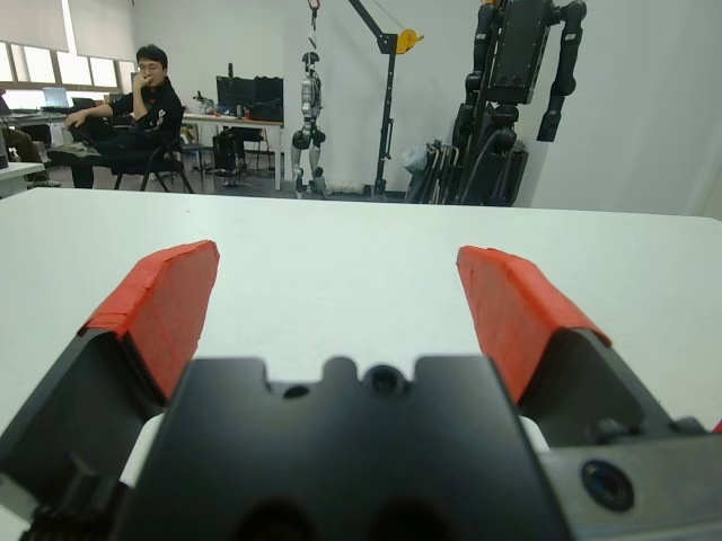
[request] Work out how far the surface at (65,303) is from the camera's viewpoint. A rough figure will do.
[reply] 31 centimetres
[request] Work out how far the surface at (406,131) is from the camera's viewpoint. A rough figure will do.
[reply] 306 centimetres
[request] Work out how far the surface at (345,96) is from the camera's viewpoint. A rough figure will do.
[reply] 297 centimetres
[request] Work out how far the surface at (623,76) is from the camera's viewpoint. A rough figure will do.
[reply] 190 centimetres
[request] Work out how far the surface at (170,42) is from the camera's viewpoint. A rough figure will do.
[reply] 393 centimetres
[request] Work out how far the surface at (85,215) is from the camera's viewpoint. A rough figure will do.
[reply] 54 centimetres
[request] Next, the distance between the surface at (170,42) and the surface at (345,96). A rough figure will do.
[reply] 254 centimetres
